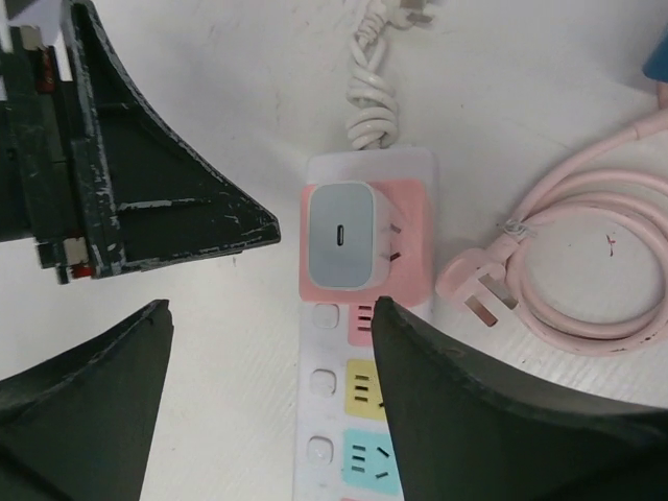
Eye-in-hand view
- With pixel rows counted downward from the top edge, which has the larger row number, the power strip located at (323, 418) or the pale grey USB charger located at (341, 235)?
[A] the pale grey USB charger [B] the power strip
- [B]
- If a ripple spread out evenly in all directions from the camera, which object would it pass first, the power strip located at (323, 418) or the pale grey USB charger located at (341, 235)?
[A] the pale grey USB charger [B] the power strip
- [A]
